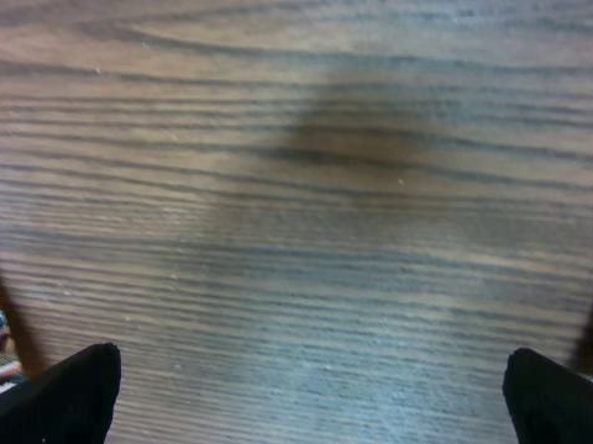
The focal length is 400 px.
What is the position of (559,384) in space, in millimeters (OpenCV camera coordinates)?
(49, 31, 72)

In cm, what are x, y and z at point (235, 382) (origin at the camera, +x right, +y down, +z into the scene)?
(-2.3, 6.2, 15.6)

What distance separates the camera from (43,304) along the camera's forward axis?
16.5cm

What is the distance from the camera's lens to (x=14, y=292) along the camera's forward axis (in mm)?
167

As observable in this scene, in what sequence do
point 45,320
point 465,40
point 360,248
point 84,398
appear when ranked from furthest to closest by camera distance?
1. point 45,320
2. point 360,248
3. point 465,40
4. point 84,398

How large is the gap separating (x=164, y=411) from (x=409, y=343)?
0.10 m

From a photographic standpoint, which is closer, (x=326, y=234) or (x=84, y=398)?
(x=84, y=398)

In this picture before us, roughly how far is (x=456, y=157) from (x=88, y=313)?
14.9cm

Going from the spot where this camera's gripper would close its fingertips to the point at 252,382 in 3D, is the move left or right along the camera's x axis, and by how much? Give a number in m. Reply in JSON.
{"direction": "left", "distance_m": 0.021}

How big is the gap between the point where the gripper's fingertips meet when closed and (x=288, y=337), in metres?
0.05

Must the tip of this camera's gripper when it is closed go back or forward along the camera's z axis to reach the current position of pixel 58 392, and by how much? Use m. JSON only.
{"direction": "back", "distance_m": 0.019}

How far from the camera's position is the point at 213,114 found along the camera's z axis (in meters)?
0.13

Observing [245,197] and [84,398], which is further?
[245,197]

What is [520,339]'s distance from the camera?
0.13 meters

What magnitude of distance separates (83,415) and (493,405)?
128 mm

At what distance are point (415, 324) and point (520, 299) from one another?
0.04 meters

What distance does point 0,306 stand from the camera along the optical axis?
0.555ft

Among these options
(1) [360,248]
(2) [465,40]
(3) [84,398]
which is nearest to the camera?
(3) [84,398]

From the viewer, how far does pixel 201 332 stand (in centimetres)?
15.4

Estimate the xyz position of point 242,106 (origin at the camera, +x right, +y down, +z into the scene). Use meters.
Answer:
(-0.017, -0.038, 0.131)

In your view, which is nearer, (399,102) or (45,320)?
(399,102)

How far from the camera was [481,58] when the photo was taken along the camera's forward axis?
11.5cm

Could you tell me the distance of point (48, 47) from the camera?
0.14 m

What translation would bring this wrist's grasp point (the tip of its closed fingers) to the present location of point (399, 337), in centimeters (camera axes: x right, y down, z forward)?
(3.2, 0.6, 4.4)

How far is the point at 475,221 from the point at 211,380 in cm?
11.4

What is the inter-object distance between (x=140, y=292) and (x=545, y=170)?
14.6 cm

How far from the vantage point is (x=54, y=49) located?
14.0cm
